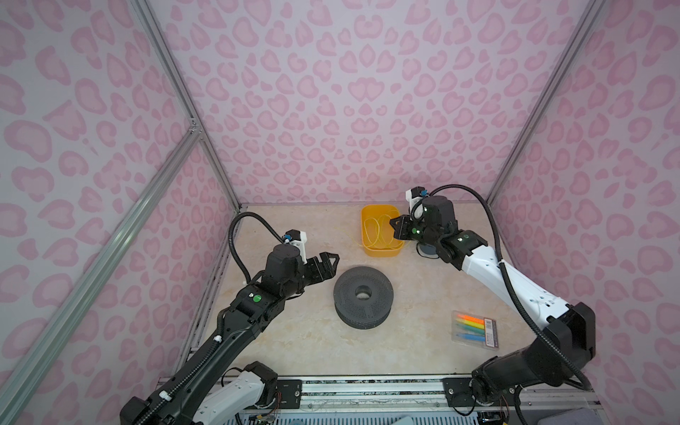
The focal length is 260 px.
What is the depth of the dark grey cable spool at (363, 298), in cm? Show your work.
True span ≈ 19.5 cm
Edge pixels: (333, 298), (393, 298)
Span in pixels = 393 - 333 = 60 px
Depth = focal length × true span / span in pixels = 260 × 19.5 / 60 = 84.5 cm
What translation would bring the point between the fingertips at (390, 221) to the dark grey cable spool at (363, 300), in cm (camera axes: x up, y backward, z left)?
-25.6, -5.5, 8.0
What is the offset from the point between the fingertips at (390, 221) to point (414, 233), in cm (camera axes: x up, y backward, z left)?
-3.3, 11.8, -4.5
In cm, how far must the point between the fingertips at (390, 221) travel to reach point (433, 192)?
16.4
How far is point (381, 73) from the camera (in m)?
0.849
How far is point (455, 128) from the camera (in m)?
0.988
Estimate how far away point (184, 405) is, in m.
0.397
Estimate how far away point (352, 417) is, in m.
0.715
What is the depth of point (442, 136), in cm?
101.8
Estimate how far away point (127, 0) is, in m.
0.671
